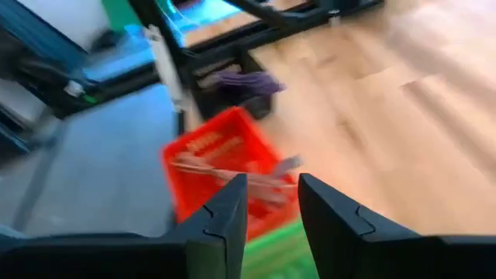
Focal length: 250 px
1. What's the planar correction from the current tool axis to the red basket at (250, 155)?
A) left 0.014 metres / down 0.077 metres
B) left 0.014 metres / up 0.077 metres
A
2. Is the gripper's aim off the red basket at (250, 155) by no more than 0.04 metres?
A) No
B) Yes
A
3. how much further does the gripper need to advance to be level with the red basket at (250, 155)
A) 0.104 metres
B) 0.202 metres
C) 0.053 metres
B
